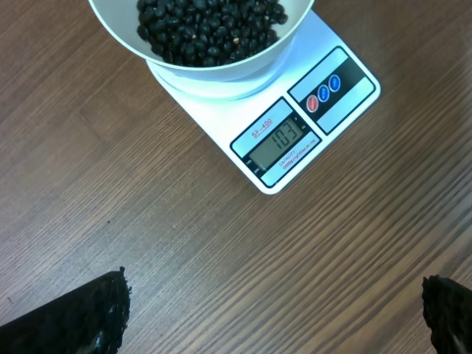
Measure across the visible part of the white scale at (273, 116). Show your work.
Real size: about 15.0 cm
Opposite edges: (207, 133), (325, 24)
Size in pixels = sqrt((325 - 207)^2 + (133 - 24)^2) = 161 px
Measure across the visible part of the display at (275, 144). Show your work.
Real size: about 5.1 cm
Opposite edges: (255, 163), (296, 126)
Size in pixels = sqrt((296 - 255)^2 + (163 - 126)^2) = 55 px
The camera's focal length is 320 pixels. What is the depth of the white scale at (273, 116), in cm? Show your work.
Distance = focal length * real size / size in pixels = 320 * 15.0 / 161 = 29.8 cm
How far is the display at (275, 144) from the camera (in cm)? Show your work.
Distance = focal length * real size / size in pixels = 320 * 5.1 / 55 = 29.7 cm
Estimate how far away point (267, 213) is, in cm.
30.8
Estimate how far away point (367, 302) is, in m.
0.304
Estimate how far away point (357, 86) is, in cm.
29.9
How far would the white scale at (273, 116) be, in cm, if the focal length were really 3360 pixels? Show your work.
Distance = focal length * real size / size in pixels = 3360 * 15.0 / 161 = 313.0 cm
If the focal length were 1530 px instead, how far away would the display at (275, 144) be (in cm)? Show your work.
Distance = focal length * real size / size in pixels = 1530 * 5.1 / 55 = 141.9 cm
